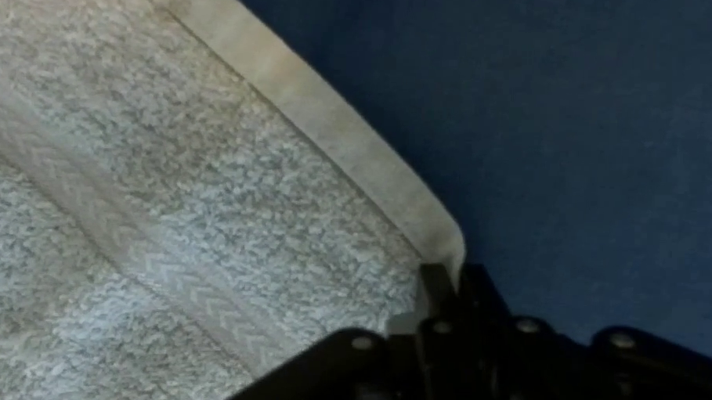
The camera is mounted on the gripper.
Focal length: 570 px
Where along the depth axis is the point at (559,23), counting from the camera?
16.4 cm.
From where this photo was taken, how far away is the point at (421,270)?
16.2 cm.
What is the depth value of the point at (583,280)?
17.7 cm.
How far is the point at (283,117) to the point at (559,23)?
8.2 cm.
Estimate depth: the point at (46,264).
17.1 cm.
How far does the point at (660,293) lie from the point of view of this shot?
17.7 cm.
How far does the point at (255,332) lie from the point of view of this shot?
17.7 cm.
